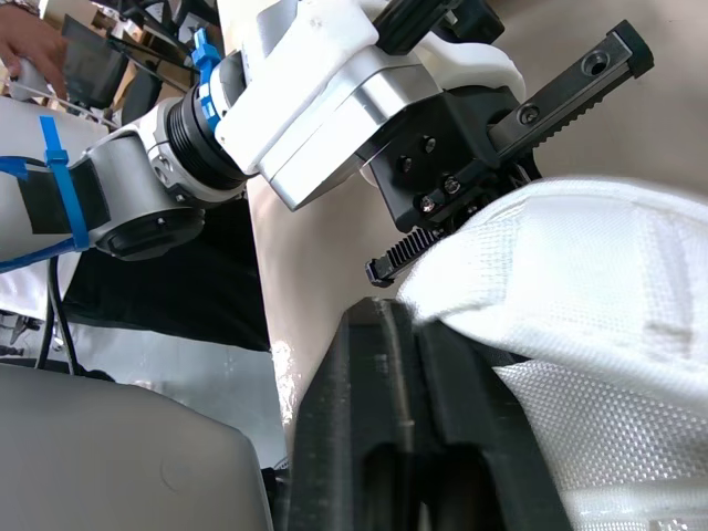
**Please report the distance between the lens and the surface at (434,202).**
132 millimeters.

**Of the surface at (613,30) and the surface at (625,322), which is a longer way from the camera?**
The surface at (613,30).

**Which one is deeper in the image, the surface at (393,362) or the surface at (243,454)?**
The surface at (243,454).

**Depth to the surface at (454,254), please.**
78 millimeters.

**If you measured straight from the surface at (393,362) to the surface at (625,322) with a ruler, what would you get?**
32 millimeters.

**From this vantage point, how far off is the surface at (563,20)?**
192 millimeters.

